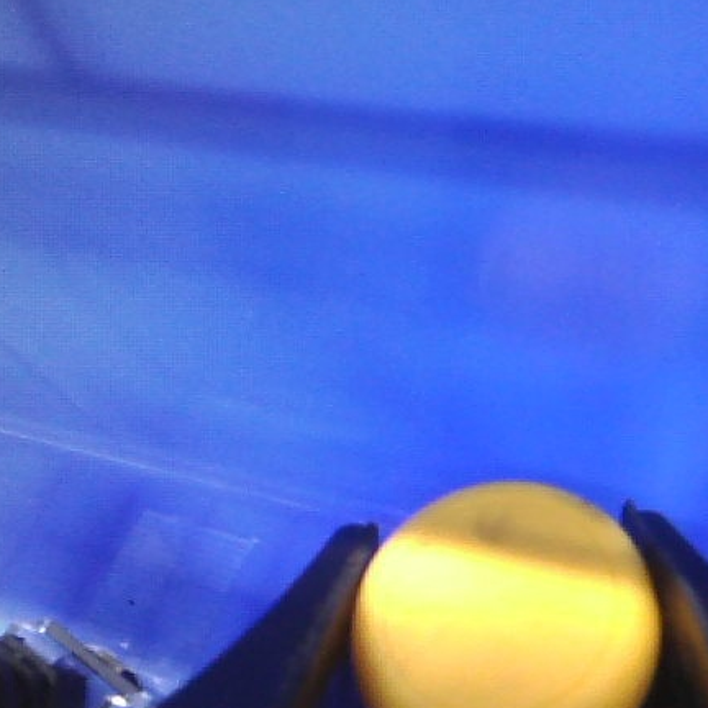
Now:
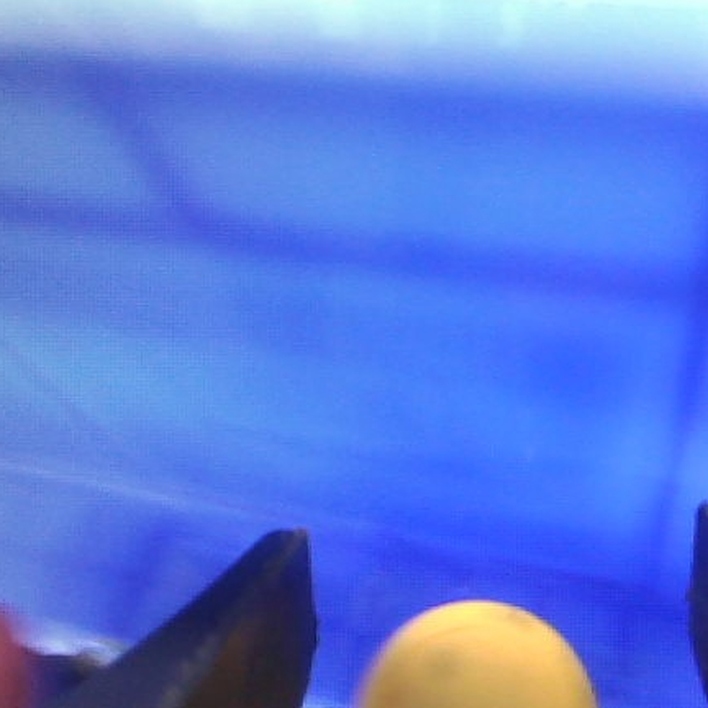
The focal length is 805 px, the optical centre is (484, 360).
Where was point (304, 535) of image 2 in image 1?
on the gripper
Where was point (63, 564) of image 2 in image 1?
[21, 536]
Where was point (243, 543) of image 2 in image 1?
[221, 520]
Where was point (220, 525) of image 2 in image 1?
[197, 498]
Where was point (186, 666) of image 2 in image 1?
on the gripper
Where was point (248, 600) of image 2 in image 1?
on the gripper
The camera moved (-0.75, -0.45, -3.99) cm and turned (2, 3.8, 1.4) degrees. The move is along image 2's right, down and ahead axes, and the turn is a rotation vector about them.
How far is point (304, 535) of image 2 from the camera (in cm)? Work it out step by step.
In image 1: it moves with the camera, so can't triangulate
Depth by eye ≈ 10.9 cm
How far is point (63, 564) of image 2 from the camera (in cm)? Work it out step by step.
In image 1: (21, 536)
Lens distortion: small
With the camera's turn undone = (21, 536) rotated by (-2, -3.8, -1.4) degrees = (-52, 586)
Shift in x = -52 − 63 = -115 px
Pixels from centre = -52 − 484 = -536 px
Depth = (focal length × move right − pixels from centre × move ahead) ÷ shift = (805 × (-0.75) − (-536) × (-3.99)) ÷ (-115) = (-603.75 − 2138.64) ÷ (-115) = -2742.39 ÷ (-115) = 23.8 cm
